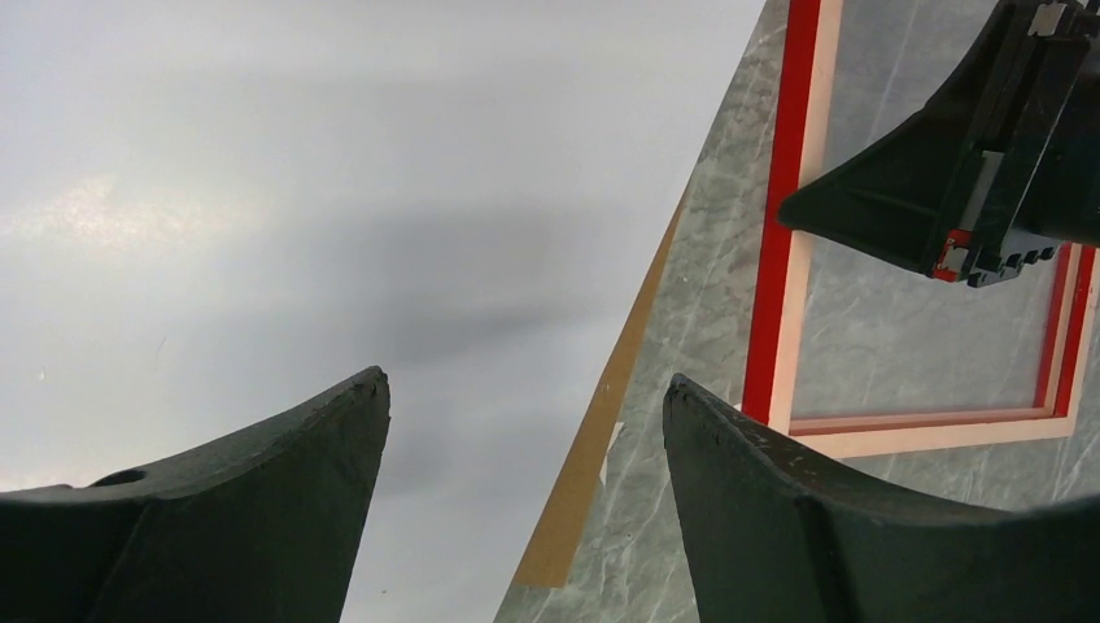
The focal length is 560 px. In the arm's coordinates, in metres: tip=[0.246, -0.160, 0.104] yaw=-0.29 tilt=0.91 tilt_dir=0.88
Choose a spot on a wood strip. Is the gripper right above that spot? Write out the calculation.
Wood strip: at (544, 567)
Going straight down, the gripper lands at: (435, 342)
Gap right in the picture ≈ 0.054 m
Gap up in the picture ≈ -0.111 m
Picture right, in the arm's axes = (cos(yaw), sin(yaw)) = (cos(-0.29), sin(-0.29)) = (0.958, -0.286)
Picture up, in the arm's axes = (-sin(yaw), cos(yaw)) = (0.286, 0.958)
Move = gap right × picture right + gap up × picture up = 0.054 × (0.958, -0.286) + (-0.111) × (0.286, 0.958) = (0.020, -0.122) m
New position = tip + move = (0.246, -0.160) + (0.020, -0.122) = (0.266, -0.282) m
Distance to move = √(0.020² + (-0.122)²) = 0.124 m
Lined up (within 0.02 m)? 0.124 ≥ 0.02, so no
